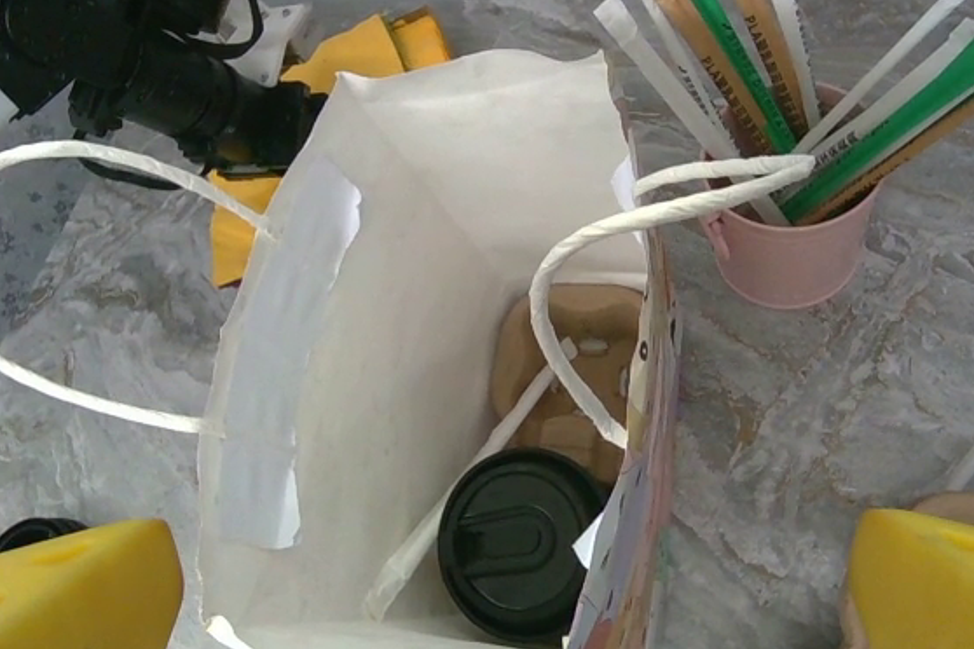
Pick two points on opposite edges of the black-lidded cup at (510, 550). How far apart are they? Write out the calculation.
True size ~ 8.7 cm
Edge pixels: (488, 631), (540, 448)
Size in pixels = sqrt((540 - 488)**2 + (631 - 448)**2) = 190 px
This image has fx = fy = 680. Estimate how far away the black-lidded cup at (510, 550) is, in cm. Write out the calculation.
Distance = focal length * true size / size in pixels = 680 * 8.7 / 190 = 31.1 cm
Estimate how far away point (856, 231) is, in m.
0.367
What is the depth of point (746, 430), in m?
0.424
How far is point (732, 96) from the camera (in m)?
0.375
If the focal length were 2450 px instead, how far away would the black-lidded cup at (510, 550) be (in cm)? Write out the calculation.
Distance = focal length * true size / size in pixels = 2450 * 8.7 / 190 = 112.2 cm
